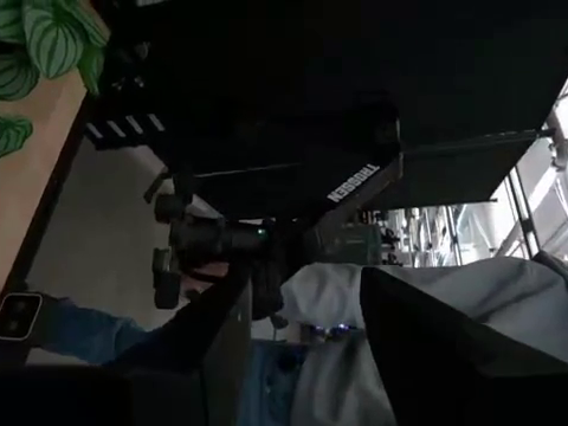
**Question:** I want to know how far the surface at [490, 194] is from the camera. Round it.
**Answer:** 2.1 m

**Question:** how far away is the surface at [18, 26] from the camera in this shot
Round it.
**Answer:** 0.3 m

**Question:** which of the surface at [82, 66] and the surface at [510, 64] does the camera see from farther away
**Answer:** the surface at [510, 64]

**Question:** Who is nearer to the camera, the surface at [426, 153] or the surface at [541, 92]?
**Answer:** the surface at [541, 92]

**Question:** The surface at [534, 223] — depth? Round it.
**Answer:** 3.2 m

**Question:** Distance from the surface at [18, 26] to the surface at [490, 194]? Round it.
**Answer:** 2.2 m

